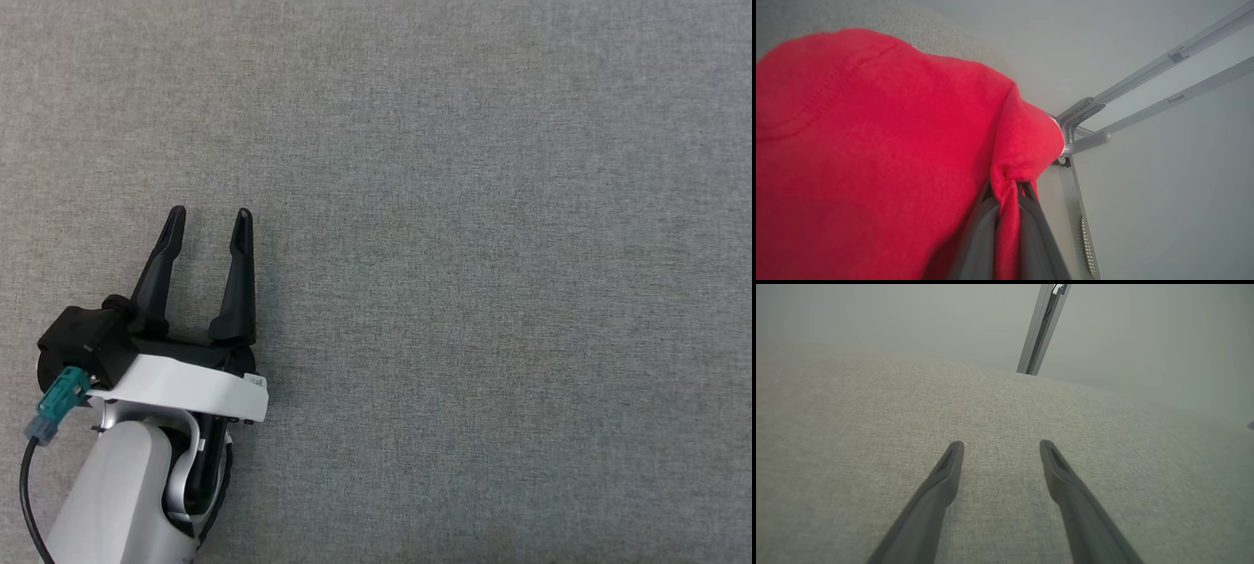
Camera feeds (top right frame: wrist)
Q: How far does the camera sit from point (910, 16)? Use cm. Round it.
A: 20 centimetres
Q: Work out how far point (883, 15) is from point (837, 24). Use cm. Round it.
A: 5 centimetres
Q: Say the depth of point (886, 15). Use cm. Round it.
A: 18 centimetres
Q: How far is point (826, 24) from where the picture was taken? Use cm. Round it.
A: 14 centimetres
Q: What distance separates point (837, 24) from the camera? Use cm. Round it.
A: 15 centimetres
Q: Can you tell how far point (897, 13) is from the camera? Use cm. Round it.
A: 19 centimetres
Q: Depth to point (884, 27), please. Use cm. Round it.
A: 17 centimetres
